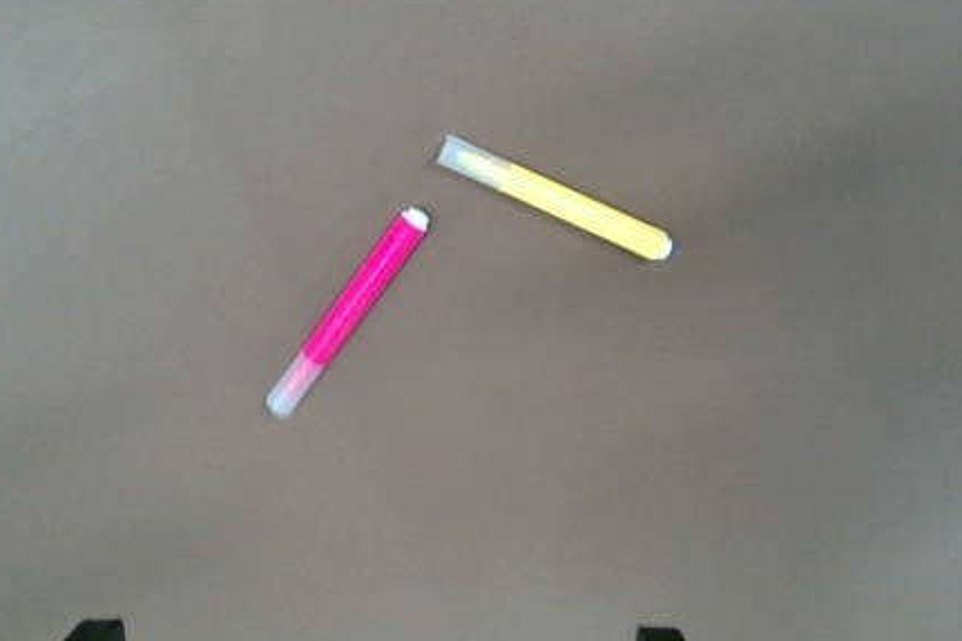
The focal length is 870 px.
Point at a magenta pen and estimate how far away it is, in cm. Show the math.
Position in the image: (407, 231)
Edge pixels: (273, 414), (422, 210)
Size in the image = sqrt((422 - 273)**2 + (414 - 210)**2) = 253 px
Real size ~ 13.9 cm
Depth = focal length * real size / size in the image = 870 * 13.9 / 253 = 47.8 cm
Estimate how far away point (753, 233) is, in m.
0.468
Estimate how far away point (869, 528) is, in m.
0.536
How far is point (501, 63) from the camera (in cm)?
42.9
